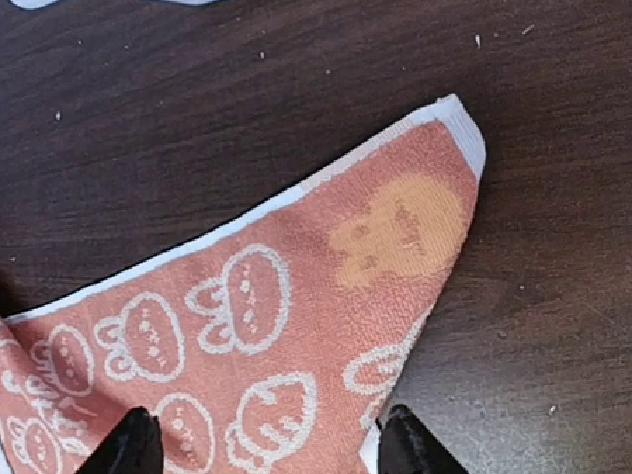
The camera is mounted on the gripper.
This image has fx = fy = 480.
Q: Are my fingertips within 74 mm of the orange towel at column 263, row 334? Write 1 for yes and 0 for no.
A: 0
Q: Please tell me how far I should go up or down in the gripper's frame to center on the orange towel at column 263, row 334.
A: down: 59 mm
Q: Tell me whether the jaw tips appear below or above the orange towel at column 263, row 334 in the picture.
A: below
